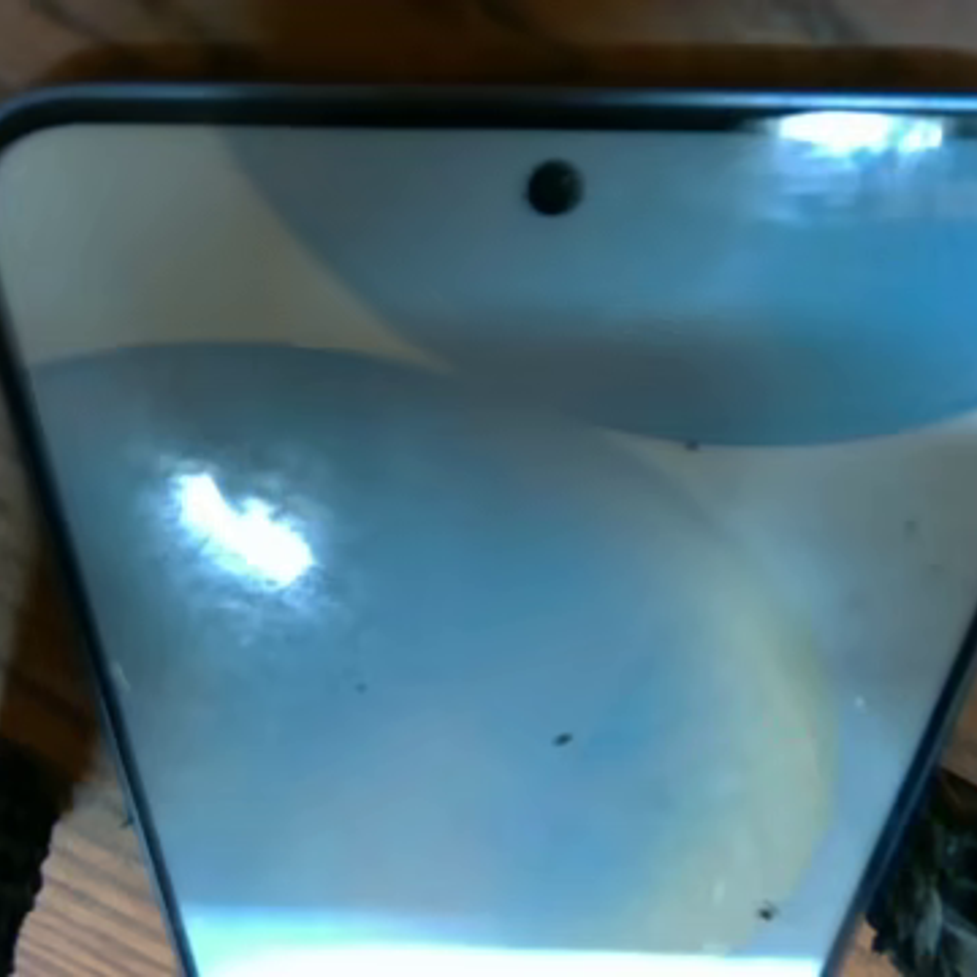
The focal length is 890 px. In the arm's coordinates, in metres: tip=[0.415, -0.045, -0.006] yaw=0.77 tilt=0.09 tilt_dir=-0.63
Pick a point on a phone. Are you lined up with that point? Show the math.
Phone: pixel (552, 394)
Where the gripper would land: (457, 802)
Offset right in the image ≈ 0.007 m
Offset up in the image ≈ 0.050 m
Image right, in the arm's axes = (cos(yaw), sin(yaw)) = (cos(0.77), sin(0.77)) = (0.718, 0.696)
Image up, in the arm's axes = (-sin(yaw), cos(yaw)) = (-0.696, 0.718)
Move = offset right × image right + offset up × image up = 0.007 × (0.718, 0.696) + 0.050 × (-0.696, 0.718) = (-0.030, 0.041) m
New position = tip + move = (0.415, -0.045) + (-0.030, 0.041) = (0.385, -0.004) m
Distance to move = √((-0.030)² + 0.041²) = 0.051 m
Lined up (within 0.02 m)? 0.051 ≥ 0.02, so no
